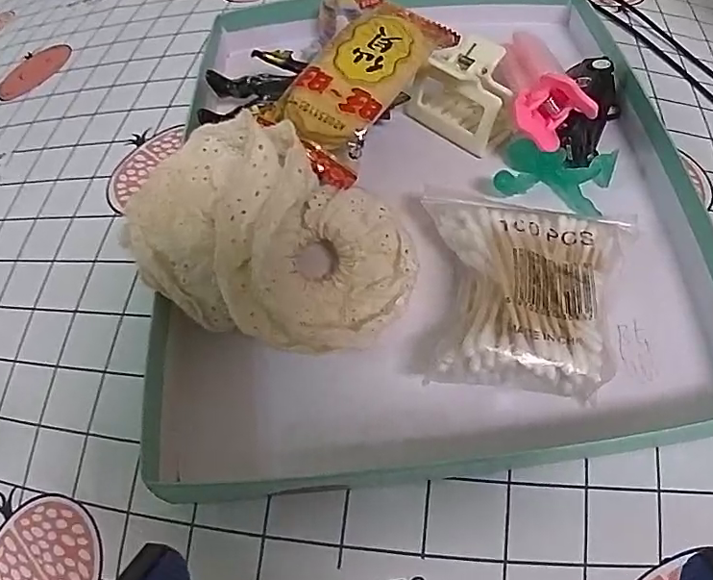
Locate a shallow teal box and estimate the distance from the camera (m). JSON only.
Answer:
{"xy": [448, 464], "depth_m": 0.182}

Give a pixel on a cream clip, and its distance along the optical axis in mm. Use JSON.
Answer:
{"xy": [462, 98], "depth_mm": 276}

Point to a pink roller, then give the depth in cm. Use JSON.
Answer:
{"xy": [549, 103], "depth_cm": 24.4}

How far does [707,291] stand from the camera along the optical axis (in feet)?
0.73

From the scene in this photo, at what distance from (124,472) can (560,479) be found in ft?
0.56

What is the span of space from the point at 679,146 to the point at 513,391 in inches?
7.13

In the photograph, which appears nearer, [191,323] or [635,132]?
[191,323]

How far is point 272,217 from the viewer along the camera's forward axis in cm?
21.8

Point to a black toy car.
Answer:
(592, 84)

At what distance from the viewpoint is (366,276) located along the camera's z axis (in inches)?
9.42

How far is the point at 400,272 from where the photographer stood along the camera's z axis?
0.773ft

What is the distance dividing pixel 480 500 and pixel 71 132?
0.33m

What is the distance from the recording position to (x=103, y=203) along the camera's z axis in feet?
1.01

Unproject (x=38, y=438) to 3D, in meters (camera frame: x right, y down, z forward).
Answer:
(-0.145, 0.060, 0.234)

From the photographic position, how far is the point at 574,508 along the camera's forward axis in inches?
7.61

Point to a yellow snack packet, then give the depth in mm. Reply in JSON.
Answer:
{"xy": [361, 84], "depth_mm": 245}

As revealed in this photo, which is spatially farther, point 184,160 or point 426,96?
point 426,96

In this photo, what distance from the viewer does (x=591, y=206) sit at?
25.4cm

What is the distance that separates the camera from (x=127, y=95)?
0.36 meters

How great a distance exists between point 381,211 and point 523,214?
0.06m

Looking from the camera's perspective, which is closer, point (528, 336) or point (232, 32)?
point (528, 336)

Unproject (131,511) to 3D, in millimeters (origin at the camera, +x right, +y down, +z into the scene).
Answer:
(-91, 84, 212)

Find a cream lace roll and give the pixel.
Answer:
[275, 257]
